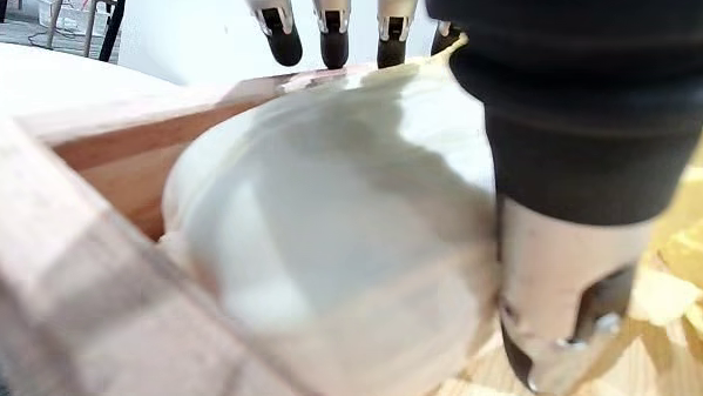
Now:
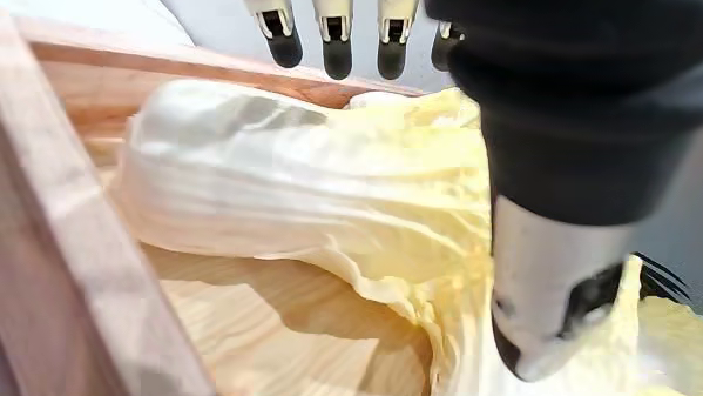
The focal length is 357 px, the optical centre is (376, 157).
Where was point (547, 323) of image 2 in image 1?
on the gripper
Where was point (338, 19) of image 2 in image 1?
on the gripper
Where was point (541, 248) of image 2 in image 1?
on the gripper
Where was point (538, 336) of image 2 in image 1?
on the gripper
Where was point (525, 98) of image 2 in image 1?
on the gripper
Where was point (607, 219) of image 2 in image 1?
on the gripper
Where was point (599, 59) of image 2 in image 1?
on the gripper
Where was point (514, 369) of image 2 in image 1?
on the gripper
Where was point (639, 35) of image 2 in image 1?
on the gripper
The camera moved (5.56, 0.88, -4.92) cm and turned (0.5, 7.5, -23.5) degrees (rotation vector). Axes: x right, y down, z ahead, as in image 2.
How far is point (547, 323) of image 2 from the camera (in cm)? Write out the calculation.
In image 1: it moves with the camera, so can't triangulate
Depth by eye ≈ 7.9 cm
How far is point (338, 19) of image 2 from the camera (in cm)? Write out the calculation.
In image 1: it moves with the camera, so can't triangulate
Depth by eye ≈ 14.8 cm
